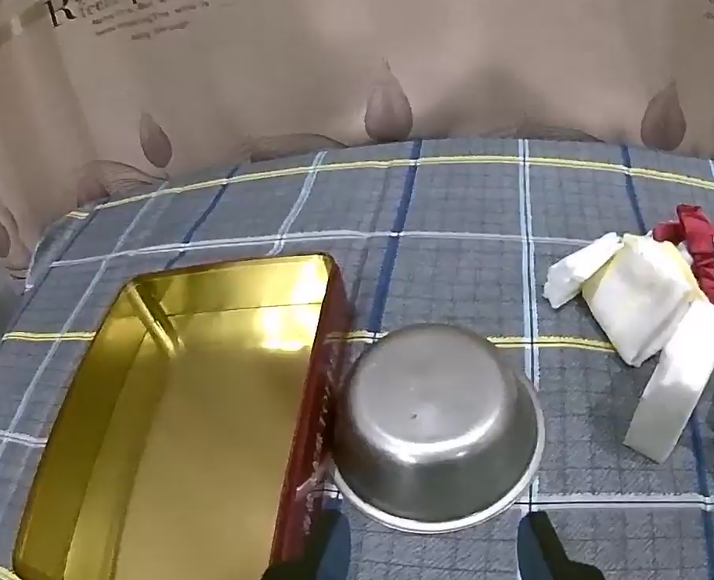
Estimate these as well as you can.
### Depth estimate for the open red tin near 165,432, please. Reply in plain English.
The image puts the open red tin near 165,432 at a depth of 294 millimetres.

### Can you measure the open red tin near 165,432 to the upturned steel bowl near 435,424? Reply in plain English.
A string stretched from the open red tin near 165,432 to the upturned steel bowl near 435,424 would measure 185 millimetres.

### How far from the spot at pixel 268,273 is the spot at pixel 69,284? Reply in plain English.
In the real scene, the spot at pixel 69,284 and the spot at pixel 268,273 are separated by 286 millimetres, point to point.

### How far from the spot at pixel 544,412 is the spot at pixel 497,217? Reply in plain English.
Straight-line distance, the spot at pixel 497,217 to the spot at pixel 544,412: 192 millimetres.

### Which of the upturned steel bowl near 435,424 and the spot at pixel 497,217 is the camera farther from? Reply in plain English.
Between the upturned steel bowl near 435,424 and the spot at pixel 497,217, the greater distance from the camera belongs to the spot at pixel 497,217.

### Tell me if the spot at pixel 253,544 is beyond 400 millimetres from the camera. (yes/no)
no

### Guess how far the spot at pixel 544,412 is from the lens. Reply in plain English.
The spot at pixel 544,412 is at a depth of 255 millimetres.

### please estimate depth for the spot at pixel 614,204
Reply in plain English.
The z-distance from the camera to the spot at pixel 614,204 is 385 millimetres.

